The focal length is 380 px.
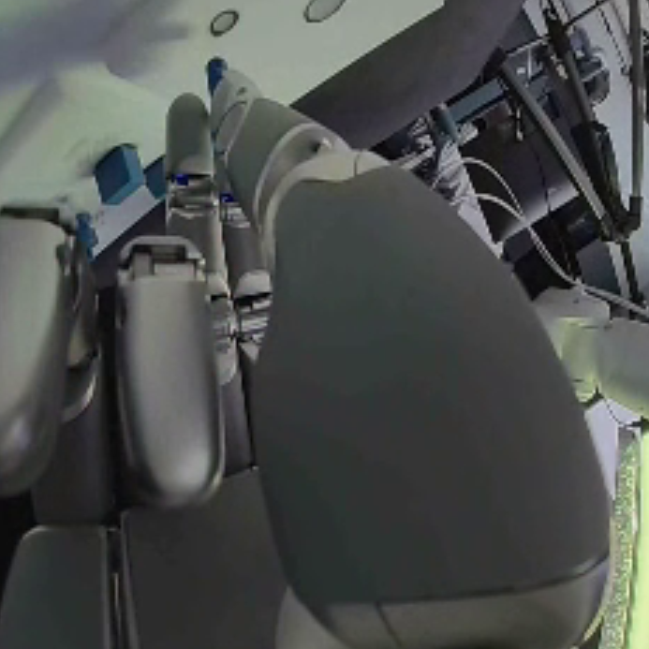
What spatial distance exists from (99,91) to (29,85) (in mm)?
30

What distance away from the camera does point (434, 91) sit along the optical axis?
47.3 cm

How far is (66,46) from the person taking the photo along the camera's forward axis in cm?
9.1

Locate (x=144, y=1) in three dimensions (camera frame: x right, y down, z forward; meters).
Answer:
(-0.059, -0.082, 0.094)

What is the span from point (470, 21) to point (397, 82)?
9.2 centimetres

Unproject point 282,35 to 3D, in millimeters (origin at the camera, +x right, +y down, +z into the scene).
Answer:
(-20, -108, 154)

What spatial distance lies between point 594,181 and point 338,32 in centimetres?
66.8

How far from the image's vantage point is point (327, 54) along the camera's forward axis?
20.4 centimetres

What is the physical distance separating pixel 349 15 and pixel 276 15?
5.6 centimetres

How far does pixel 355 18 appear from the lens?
17.8 centimetres

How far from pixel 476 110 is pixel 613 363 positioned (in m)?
1.044

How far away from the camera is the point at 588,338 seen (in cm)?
41.6

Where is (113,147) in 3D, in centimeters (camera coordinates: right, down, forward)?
(-10.5, -6.7, 16.0)

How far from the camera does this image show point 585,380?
1.401 feet

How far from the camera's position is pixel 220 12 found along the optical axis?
116 millimetres

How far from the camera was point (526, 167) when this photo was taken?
4.185 ft

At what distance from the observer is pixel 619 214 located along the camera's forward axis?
0.572 m
